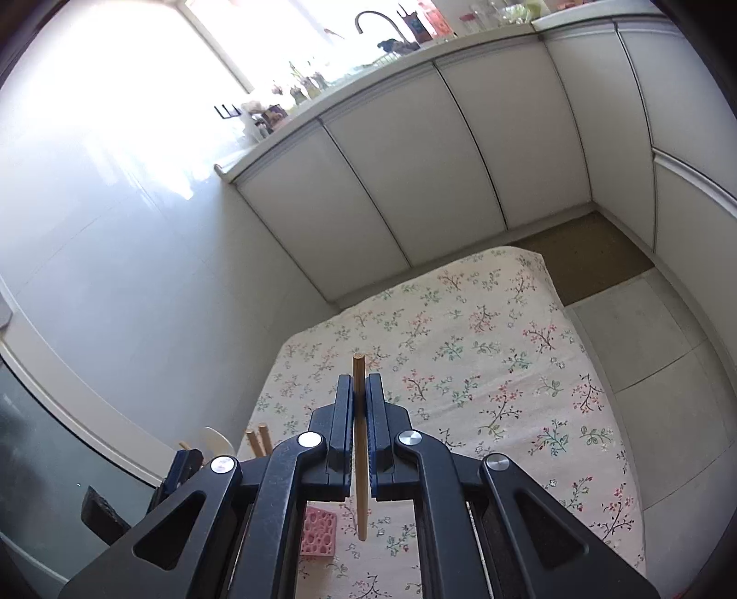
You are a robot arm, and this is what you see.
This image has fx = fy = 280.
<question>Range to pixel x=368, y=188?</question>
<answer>88.3 cm.</answer>
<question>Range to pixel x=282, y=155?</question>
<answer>82.3 cm.</answer>
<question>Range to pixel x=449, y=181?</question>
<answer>82.9 cm.</answer>
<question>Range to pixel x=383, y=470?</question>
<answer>7.2 cm.</answer>
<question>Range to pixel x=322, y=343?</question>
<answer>61.7 cm.</answer>
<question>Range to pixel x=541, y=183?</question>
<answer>76.4 cm.</answer>
